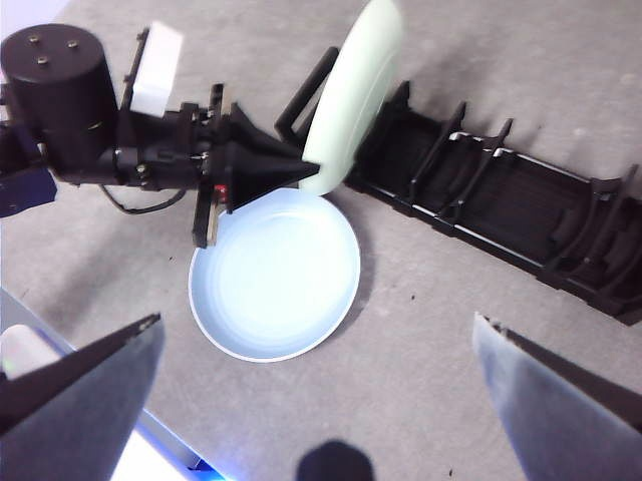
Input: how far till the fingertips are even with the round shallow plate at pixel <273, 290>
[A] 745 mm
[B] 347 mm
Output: B
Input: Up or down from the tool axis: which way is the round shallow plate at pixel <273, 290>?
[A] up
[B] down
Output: B
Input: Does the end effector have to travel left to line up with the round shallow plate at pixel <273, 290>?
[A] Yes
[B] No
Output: A
